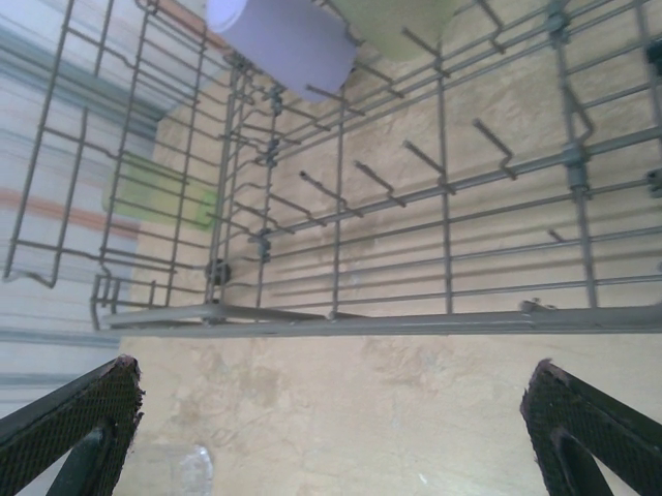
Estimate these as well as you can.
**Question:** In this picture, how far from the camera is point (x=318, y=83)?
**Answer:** 405 mm

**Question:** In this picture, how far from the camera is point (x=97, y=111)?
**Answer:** 824 mm

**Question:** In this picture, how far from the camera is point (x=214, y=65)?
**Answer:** 726 mm

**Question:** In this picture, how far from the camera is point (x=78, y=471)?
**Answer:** 77 mm

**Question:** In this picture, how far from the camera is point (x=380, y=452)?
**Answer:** 333 mm

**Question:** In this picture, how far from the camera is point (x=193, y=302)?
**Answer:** 588 mm

